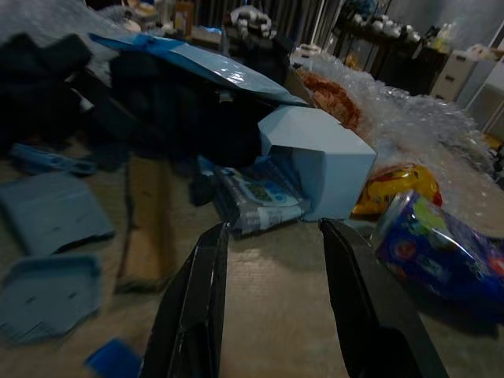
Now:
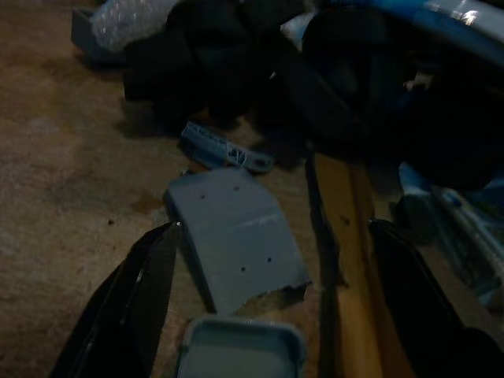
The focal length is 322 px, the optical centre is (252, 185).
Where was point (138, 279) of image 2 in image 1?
on the gripper
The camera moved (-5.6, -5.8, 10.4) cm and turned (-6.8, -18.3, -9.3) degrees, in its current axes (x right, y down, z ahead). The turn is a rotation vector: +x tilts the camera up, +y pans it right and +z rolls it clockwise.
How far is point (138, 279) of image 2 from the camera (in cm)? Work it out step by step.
Match in image 1: it moves with the camera, so can't triangulate
Depth by eye ≈ 7.4 cm
